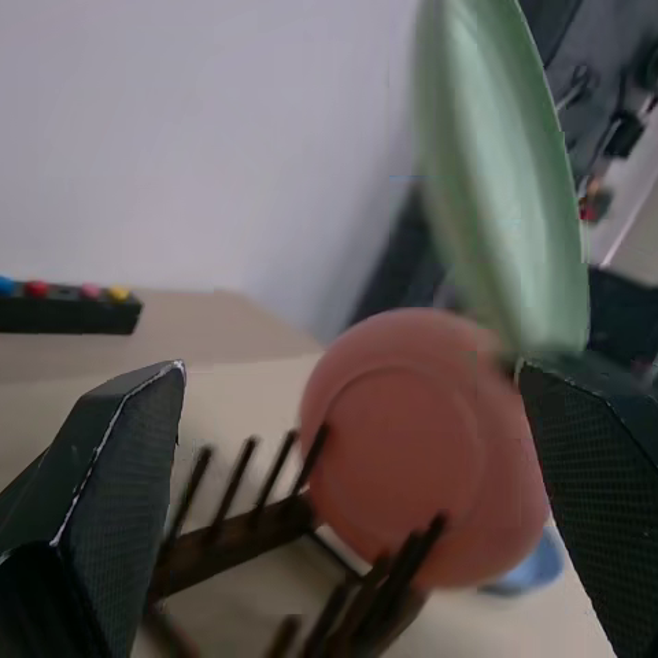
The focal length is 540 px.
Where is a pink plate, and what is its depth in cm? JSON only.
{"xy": [418, 407], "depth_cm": 29.8}
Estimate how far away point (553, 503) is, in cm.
8.9
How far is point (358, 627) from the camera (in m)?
0.277
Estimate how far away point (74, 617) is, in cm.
6.1
